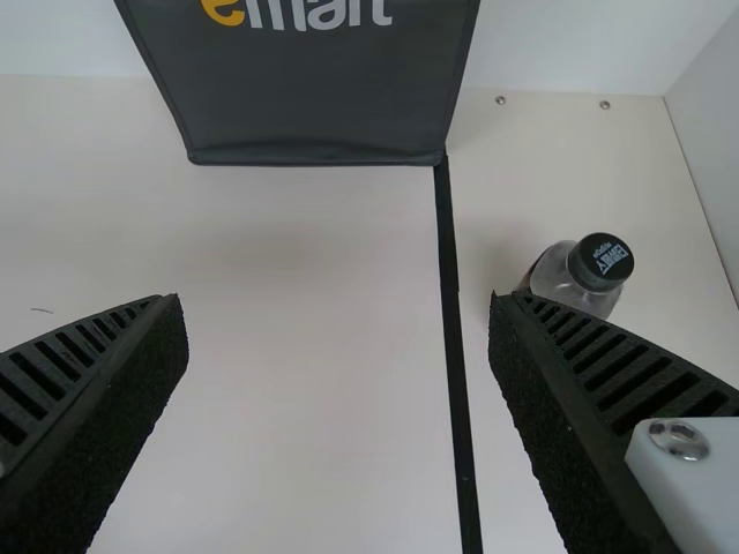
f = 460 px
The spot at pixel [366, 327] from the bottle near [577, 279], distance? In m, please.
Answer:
About 0.210 metres
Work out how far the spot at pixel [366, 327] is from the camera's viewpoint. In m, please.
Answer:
About 0.454 metres
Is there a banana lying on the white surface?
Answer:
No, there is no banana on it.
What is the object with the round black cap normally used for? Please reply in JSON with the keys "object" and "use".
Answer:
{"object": "bottle", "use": "holding liquid, such as a drink"}
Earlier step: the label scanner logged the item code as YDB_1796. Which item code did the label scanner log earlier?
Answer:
YDB_1796
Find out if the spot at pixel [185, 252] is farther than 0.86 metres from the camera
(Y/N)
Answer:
N
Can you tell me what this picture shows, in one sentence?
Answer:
A gripper with two dark, ridged fingers is over a white surface with a black strip along it, near a clear bottle with a black cap and a dark grey bag or panel with lettering on it.
